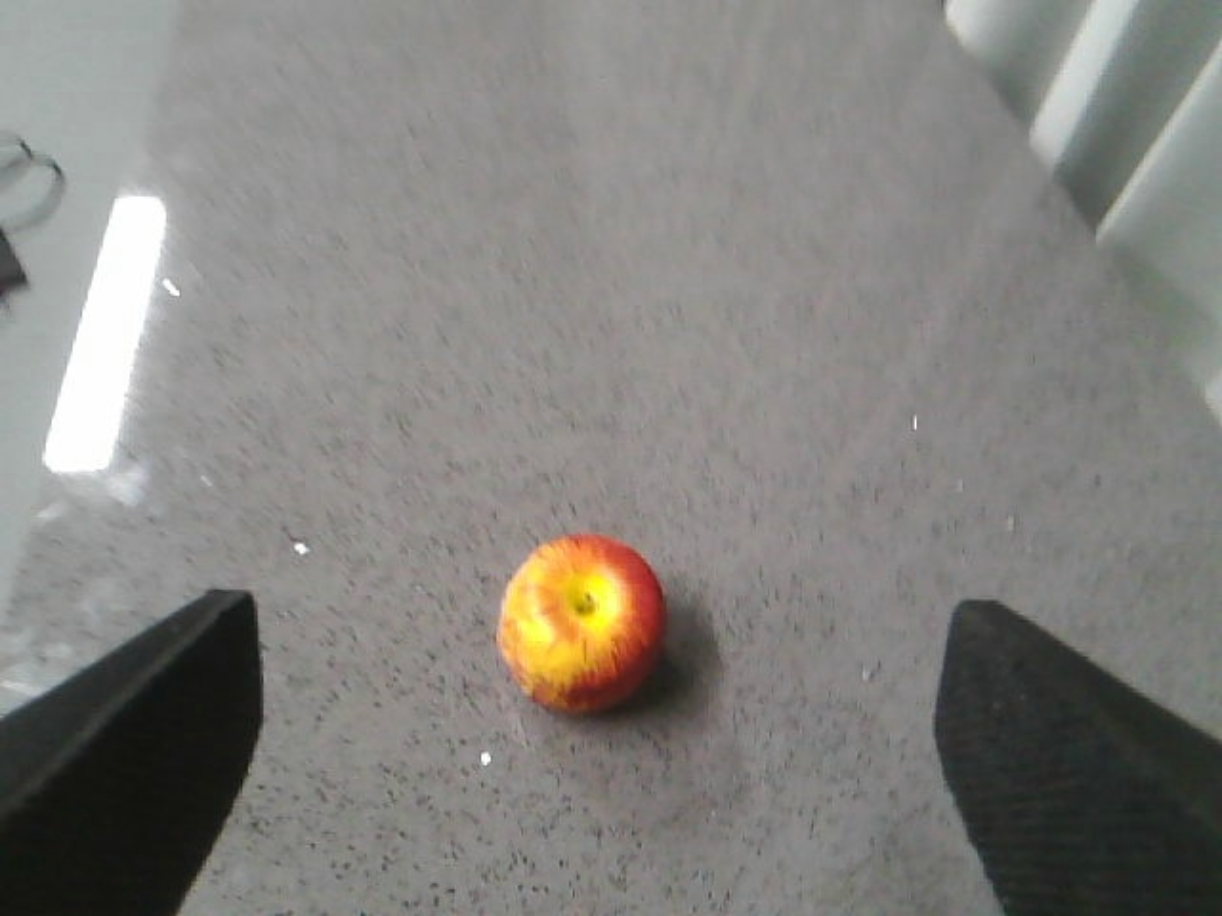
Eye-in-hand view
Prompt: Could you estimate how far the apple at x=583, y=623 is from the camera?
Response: 38.5 cm.

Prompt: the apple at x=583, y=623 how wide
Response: 6.9 cm.

